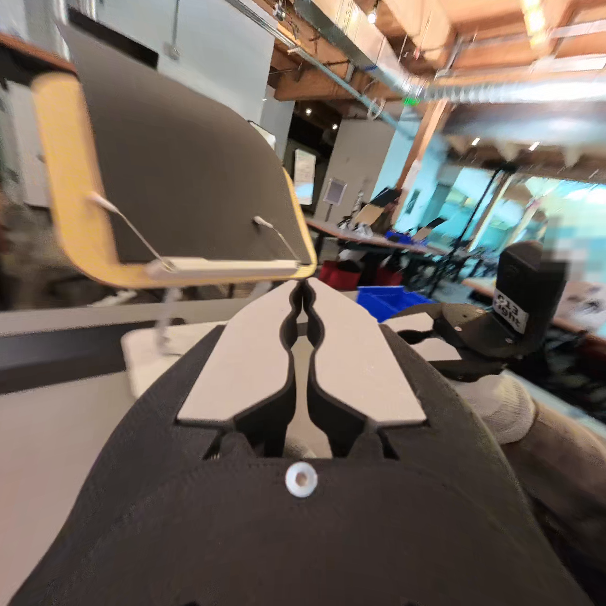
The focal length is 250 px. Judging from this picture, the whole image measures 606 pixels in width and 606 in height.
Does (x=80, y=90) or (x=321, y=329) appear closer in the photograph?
(x=321, y=329)

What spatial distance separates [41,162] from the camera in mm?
2634

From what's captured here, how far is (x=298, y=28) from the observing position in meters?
3.303

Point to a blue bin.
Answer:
(390, 300)

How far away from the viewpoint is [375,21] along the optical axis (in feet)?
11.244

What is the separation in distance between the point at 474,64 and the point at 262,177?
5.010m

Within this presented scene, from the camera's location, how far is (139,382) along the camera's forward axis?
335 millimetres

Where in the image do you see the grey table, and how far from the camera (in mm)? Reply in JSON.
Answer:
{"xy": [49, 426], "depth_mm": 263}

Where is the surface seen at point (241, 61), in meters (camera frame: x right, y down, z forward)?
(-0.905, -3.577, 3.769)

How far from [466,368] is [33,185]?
160.57 inches

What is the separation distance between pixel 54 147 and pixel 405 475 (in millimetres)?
366

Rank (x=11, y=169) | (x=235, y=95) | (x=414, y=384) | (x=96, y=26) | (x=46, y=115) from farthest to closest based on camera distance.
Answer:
(x=235, y=95), (x=11, y=169), (x=96, y=26), (x=46, y=115), (x=414, y=384)

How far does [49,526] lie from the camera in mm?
201

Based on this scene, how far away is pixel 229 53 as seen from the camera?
11.900 ft

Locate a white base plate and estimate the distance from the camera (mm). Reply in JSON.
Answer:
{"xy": [141, 354], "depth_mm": 379}

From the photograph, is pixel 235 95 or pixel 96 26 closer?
pixel 96 26

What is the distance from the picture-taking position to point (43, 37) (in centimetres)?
257.3

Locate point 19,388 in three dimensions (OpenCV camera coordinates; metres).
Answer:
(-0.324, 0.097, 0.290)

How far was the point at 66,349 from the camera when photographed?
1.162ft

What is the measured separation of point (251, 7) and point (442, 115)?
3.213m
